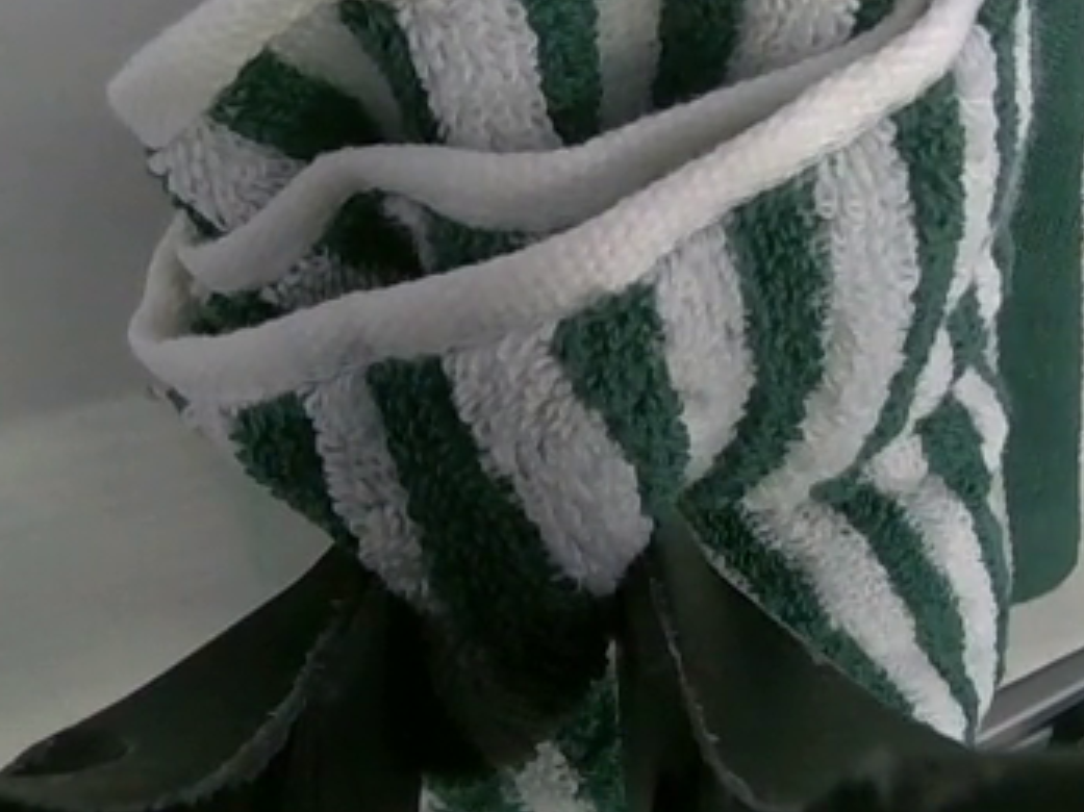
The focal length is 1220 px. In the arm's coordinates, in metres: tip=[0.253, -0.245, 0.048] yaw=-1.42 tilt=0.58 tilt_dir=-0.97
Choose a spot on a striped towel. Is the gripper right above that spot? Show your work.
Striped towel: pixel (623, 182)
Where the gripper would land: (405, 327)
Gap right in the image: about 0.000 m
Gap up in the image: about 0.053 m
Image right, in the arm's axes = (cos(yaw), sin(yaw)) = (cos(-1.42), sin(-1.42)) = (0.150, -0.989)
Image up, in the arm's axes = (-sin(yaw), cos(yaw)) = (0.989, 0.150)
Move = gap right * image right + gap up * image up = 0.000 * (0.150, -0.989) + 0.053 * (0.989, 0.150) = (0.052, 0.008) m
Goal = tip + move = (0.253, -0.245) + (0.052, 0.008) = (0.305, -0.237) m
Distance to move = sqrt(0.052^2 + 0.008^2) = 0.053 m
Lined up (within 0.02 m)? 0.053 >= 0.02, so no
